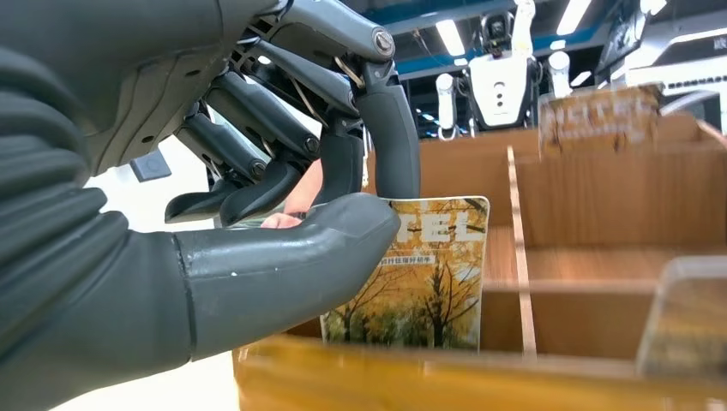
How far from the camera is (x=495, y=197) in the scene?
257 mm

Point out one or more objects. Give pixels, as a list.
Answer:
- room key card [421, 282]
- box [599, 197]
